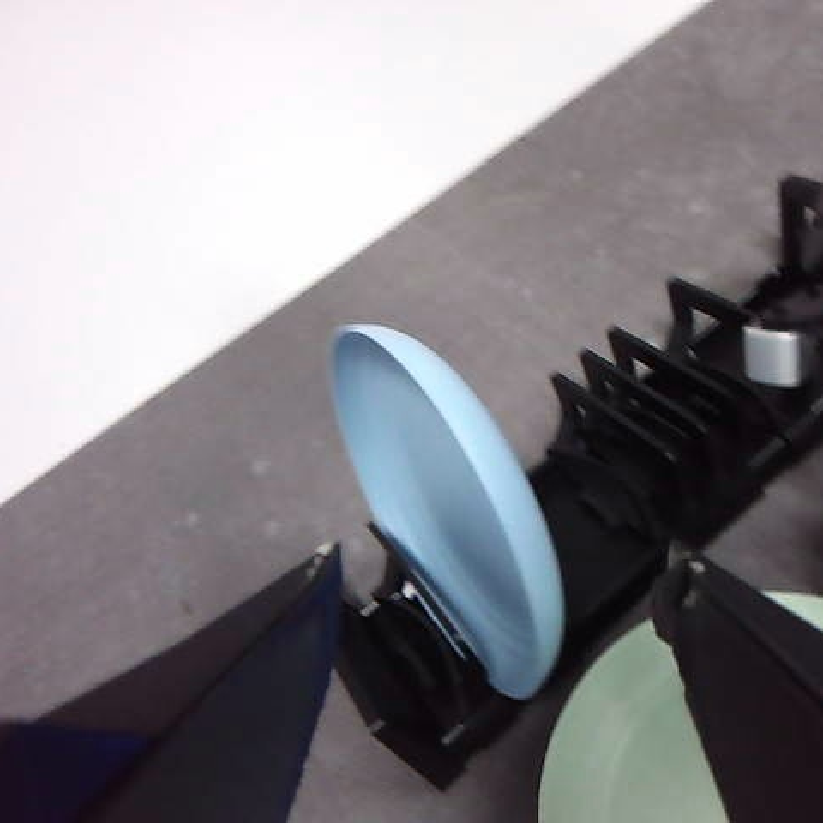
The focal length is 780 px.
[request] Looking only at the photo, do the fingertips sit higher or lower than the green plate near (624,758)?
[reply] Higher
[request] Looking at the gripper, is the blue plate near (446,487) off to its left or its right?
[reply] Left
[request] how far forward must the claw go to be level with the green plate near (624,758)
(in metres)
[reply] 0.186 metres
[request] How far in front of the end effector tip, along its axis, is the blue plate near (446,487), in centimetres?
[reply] 27.0 centimetres
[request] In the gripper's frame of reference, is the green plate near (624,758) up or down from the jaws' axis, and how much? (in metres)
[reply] Down 0.223 metres
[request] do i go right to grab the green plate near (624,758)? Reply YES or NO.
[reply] YES
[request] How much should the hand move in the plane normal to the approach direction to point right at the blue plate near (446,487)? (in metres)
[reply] Left 0.031 metres and down 0.116 metres
